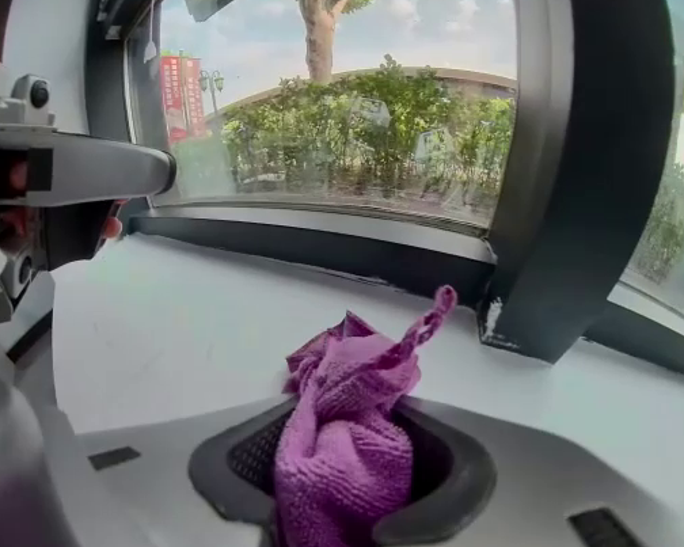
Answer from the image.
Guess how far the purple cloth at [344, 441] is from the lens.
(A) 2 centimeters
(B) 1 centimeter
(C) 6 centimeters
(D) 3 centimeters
(C) 6 centimeters

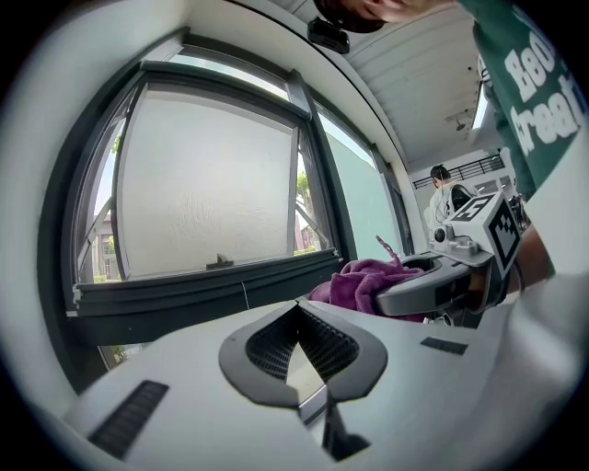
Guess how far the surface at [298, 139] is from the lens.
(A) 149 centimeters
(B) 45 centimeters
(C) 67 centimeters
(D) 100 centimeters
(C) 67 centimeters

